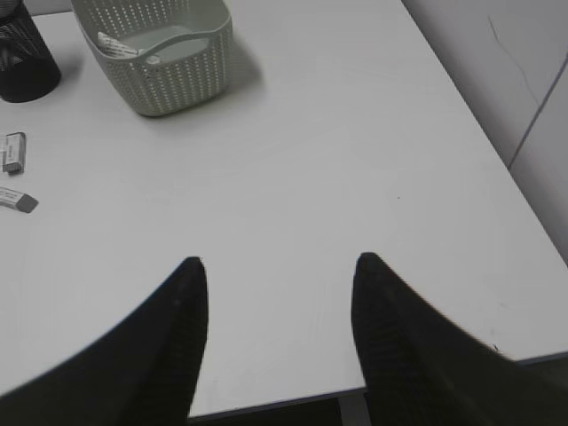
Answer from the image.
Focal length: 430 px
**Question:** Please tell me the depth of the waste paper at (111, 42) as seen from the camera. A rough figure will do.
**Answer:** The waste paper at (111, 42) sits 52 centimetres from the camera.

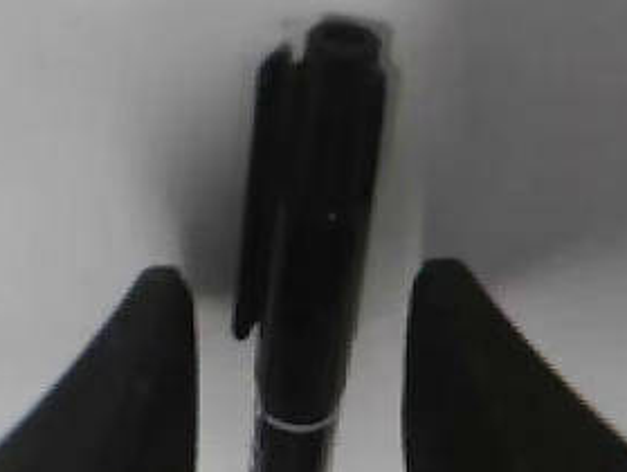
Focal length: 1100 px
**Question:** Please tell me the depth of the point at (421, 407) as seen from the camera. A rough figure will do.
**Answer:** The point at (421, 407) sits 11 centimetres from the camera.

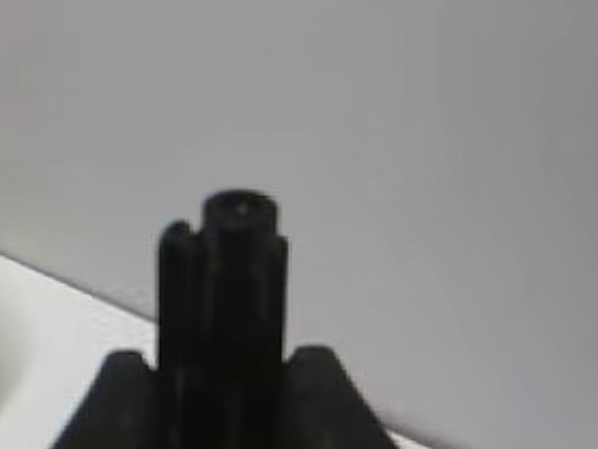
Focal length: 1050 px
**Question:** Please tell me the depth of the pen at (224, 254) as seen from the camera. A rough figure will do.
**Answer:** The pen at (224, 254) sits 11 centimetres from the camera.

